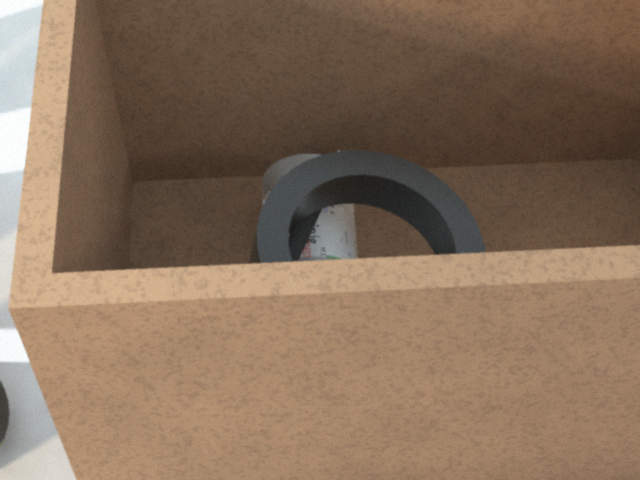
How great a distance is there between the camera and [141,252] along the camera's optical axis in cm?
63.0

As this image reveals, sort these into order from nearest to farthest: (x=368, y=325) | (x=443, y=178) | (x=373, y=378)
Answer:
(x=368, y=325) → (x=373, y=378) → (x=443, y=178)

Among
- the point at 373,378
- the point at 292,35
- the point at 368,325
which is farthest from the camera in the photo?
the point at 292,35

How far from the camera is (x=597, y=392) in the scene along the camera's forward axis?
1.588 feet

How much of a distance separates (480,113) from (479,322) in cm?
21.4

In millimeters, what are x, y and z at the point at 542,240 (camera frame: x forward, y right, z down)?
(633, 115, 0)

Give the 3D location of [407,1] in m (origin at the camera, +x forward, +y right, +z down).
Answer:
(0.561, 0.040, -0.110)

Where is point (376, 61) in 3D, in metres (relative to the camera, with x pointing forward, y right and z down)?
(0.592, 0.027, -0.087)

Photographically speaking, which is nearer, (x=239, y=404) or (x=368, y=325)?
(x=368, y=325)

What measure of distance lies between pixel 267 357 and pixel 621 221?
266mm

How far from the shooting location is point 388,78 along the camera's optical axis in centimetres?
60.2

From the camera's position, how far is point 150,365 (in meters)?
0.448

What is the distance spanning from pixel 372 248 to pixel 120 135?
0.461 feet

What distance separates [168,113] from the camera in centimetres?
61.4

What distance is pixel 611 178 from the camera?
2.153 feet

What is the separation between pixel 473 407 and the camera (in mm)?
489

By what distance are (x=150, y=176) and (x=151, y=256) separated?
1.96 inches

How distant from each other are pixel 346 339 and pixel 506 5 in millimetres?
206

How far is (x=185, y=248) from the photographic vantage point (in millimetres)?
631

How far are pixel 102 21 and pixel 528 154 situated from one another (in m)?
0.239

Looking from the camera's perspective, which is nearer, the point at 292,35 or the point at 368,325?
the point at 368,325

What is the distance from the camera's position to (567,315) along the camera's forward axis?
1.429 feet
